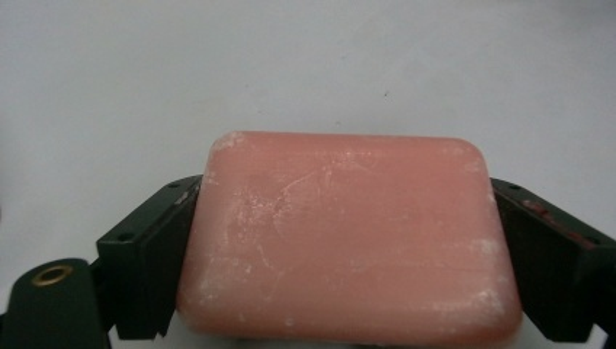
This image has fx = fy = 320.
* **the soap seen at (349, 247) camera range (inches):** 3
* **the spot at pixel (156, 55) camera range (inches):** 6
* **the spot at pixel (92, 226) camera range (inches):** 4
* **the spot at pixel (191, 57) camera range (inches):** 6
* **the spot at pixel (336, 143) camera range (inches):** 3
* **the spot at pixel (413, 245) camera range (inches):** 3
